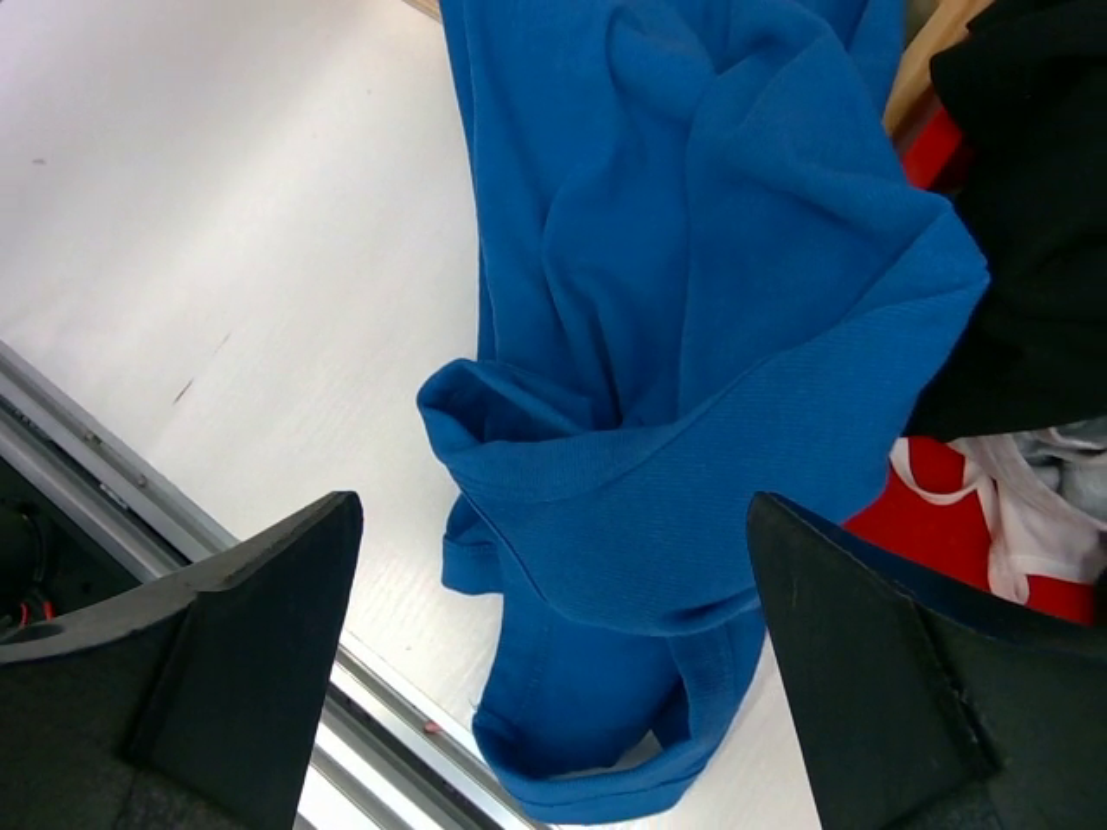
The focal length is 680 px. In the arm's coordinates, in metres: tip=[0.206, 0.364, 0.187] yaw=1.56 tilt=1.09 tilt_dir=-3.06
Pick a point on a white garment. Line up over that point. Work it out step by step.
White garment: pixel (1043, 536)
Going straight down, the gripper lands at: (600, 531)
Error right in the image: about 0.170 m
Error up in the image: about -0.001 m
Image right, in the arm's axes = (cos(yaw), sin(yaw)) = (cos(1.56), sin(1.56)) = (0.011, 1.000)
Image up, in the arm's axes = (-sin(yaw), cos(yaw)) = (-1.000, 0.011)
Move = error right * image right + error up * image up = 0.170 * (0.011, 1.000) + (-0.001) * (-1.000, 0.011) = (0.003, 0.170) m
Goal = tip + move = (0.206, 0.364) + (0.003, 0.170) = (0.209, 0.534) m
Length of the move = sqrt(0.003^2 + 0.170^2) = 0.170 m
Lined up before moving (within 0.02 m)? 0.170 >= 0.02, so no
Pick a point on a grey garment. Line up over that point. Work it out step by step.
Grey garment: pixel (1066, 457)
Going straight down, the gripper lands at: (600, 531)
Error right in the image: about 0.164 m
Error up in the image: about 0.025 m
Image right, in the arm's axes = (cos(yaw), sin(yaw)) = (cos(1.56), sin(1.56)) = (0.011, 1.000)
Image up, in the arm's axes = (-sin(yaw), cos(yaw)) = (-1.000, 0.011)
Move = error right * image right + error up * image up = 0.164 * (0.011, 1.000) + 0.025 * (-1.000, 0.011) = (-0.023, 0.164) m
Goal = tip + move = (0.206, 0.364) + (-0.023, 0.164) = (0.183, 0.528) m
Length of the move = sqrt((-0.023)^2 + 0.164^2) = 0.166 m
Lined up before moving (within 0.02 m)? 0.166 >= 0.02, so no
